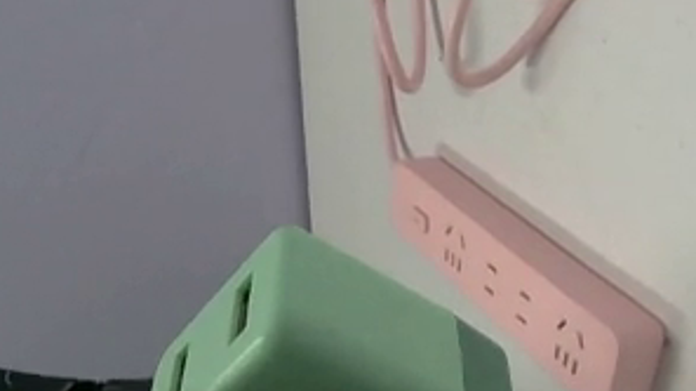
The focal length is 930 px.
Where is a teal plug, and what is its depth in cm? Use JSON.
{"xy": [318, 382], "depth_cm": 12.5}
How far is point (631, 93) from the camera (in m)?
0.38
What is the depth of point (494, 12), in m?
0.45
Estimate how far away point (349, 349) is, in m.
0.12
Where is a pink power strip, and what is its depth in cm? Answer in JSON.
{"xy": [593, 338], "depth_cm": 39.0}
